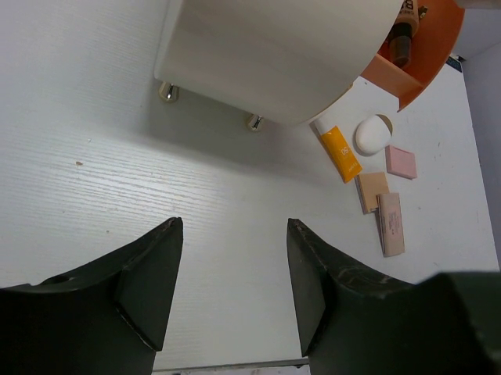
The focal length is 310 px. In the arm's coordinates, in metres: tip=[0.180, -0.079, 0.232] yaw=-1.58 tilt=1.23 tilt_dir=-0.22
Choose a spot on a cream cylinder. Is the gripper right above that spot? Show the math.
Cream cylinder: pixel (275, 58)
Going straight down, the gripper lands at: (139, 256)
Offset right in the image ≈ 0.065 m
Offset up in the image ≈ 0.159 m
Image right, in the arm's axes = (cos(yaw), sin(yaw)) = (cos(-1.58), sin(-1.58)) = (-0.009, -1.000)
Image up, in the arm's axes = (-sin(yaw), cos(yaw)) = (1.000, -0.009)
Move = offset right * image right + offset up * image up = 0.065 * (-0.009, -1.000) + 0.159 * (1.000, -0.009) = (0.158, -0.066) m
New position = tip + move = (0.180, -0.079) + (0.158, -0.066) = (0.338, -0.145) m
Length of the move = sqrt(0.158^2 + (-0.066)^2) = 0.171 m
Lined up (within 0.02 m)? 0.171 >= 0.02, so no
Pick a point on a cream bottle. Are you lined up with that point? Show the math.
Cream bottle: pixel (405, 26)
Going straight down, the gripper lands at: (139, 256)
Offset right in the image ≈ 0.199 m
Offset up in the image ≈ 0.224 m
Image right, in the arm's axes = (cos(yaw), sin(yaw)) = (cos(-1.58), sin(-1.58)) = (-0.009, -1.000)
Image up, in the arm's axes = (-sin(yaw), cos(yaw)) = (1.000, -0.009)
Move = offset right * image right + offset up * image up = 0.199 * (-0.009, -1.000) + 0.224 * (1.000, -0.009) = (0.222, -0.201) m
New position = tip + move = (0.180, -0.079) + (0.222, -0.201) = (0.402, -0.280) m
Length of the move = sqrt(0.222^2 + (-0.201)^2) = 0.299 m
Lined up (within 0.02 m)? 0.299 >= 0.02, so no
